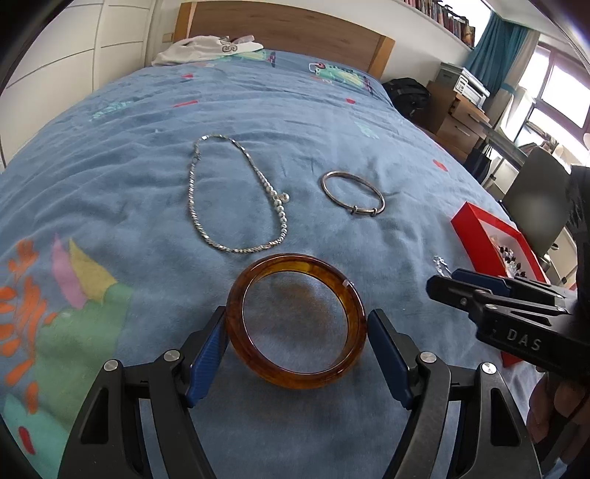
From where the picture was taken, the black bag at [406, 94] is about 118.2 cm away.
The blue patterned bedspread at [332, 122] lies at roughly 36.4 cm from the camera.
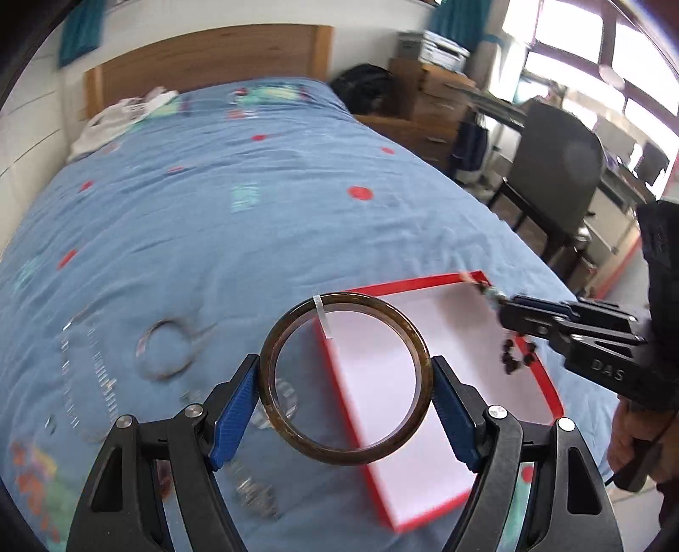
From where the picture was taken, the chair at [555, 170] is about 66.3 cm away.
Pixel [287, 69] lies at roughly 109.8 cm from the camera.
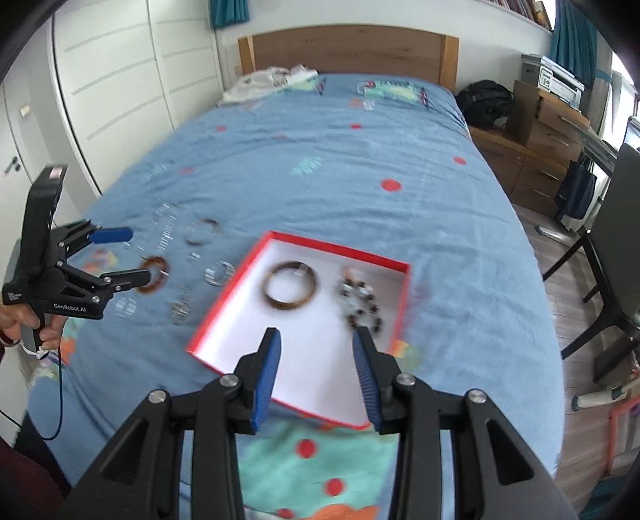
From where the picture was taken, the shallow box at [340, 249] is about 32.3 cm away.
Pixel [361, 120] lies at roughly 75.4 cm from the camera.
